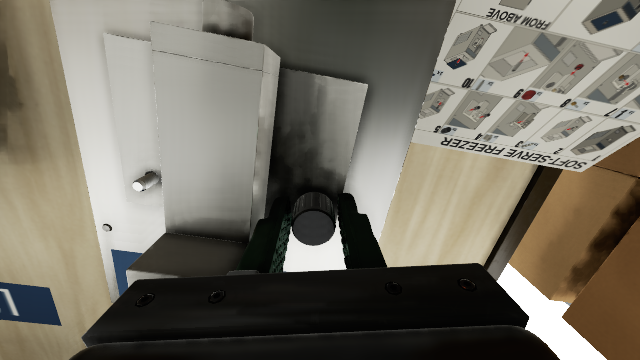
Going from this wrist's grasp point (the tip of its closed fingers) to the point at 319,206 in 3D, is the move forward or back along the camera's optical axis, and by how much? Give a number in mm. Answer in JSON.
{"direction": "back", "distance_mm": 27}

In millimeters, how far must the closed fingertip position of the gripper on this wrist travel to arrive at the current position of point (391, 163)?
68

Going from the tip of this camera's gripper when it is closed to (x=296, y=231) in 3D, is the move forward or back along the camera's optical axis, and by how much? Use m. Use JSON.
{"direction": "back", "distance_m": 0.025}

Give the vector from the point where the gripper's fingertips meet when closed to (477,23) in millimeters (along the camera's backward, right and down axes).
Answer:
(-127, 200, -214)

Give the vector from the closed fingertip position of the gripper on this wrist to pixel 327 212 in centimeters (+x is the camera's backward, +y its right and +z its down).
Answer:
(2.8, 0.8, 0.0)

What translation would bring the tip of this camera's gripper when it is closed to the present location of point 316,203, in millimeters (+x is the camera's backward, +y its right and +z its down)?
(24, 2, -5)

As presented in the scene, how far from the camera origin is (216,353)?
51 mm

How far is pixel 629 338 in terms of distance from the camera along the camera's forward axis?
22.07 inches

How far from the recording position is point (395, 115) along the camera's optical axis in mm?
165

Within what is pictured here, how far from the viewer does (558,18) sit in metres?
0.280

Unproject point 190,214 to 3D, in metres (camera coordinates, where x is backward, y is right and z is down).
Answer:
(-0.119, -0.067, 0.018)

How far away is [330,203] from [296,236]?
3.0cm

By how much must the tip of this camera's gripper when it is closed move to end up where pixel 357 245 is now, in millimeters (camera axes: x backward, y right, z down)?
(59, 21, 10)

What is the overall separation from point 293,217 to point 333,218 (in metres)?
0.024

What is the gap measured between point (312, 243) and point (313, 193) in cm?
3.2

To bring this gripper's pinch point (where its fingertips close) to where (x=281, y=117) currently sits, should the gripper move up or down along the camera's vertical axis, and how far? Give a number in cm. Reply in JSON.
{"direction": "up", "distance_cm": 5.8}

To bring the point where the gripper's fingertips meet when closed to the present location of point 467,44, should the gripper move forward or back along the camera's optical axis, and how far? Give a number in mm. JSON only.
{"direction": "forward", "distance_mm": 146}

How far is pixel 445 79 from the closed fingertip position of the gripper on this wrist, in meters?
0.315

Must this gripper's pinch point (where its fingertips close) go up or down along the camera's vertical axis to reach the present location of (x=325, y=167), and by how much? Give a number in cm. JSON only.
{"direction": "up", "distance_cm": 2.8}

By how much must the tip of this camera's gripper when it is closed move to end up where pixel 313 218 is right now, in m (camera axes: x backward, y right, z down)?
(0.028, 0.000, 0.003)
